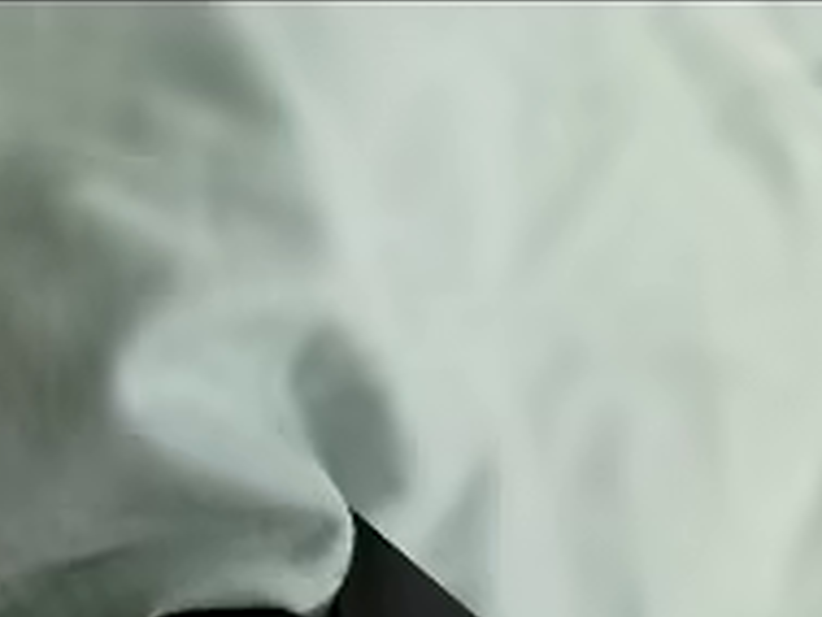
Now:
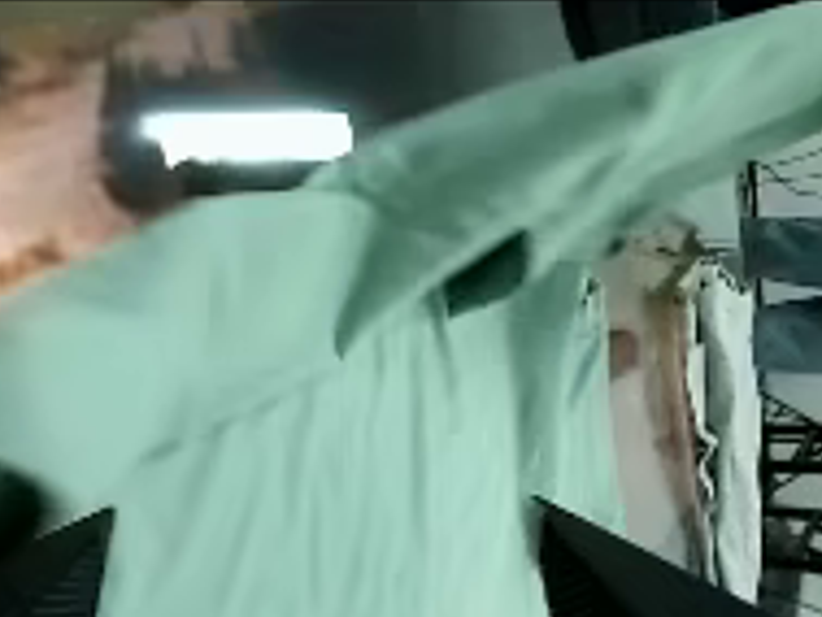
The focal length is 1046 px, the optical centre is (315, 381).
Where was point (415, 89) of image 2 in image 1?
out of view
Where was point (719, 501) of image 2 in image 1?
out of view
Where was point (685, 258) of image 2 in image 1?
out of view
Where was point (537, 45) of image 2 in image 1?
out of view
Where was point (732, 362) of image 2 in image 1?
out of view
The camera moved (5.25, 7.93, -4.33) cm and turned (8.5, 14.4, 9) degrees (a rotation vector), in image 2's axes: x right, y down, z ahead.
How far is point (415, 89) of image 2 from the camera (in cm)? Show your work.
In image 1: out of view, so can't triangulate
Depth by eye ~ 55.0 cm
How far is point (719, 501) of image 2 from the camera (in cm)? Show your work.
In image 1: out of view, so can't triangulate
Depth by eye ~ 93.7 cm
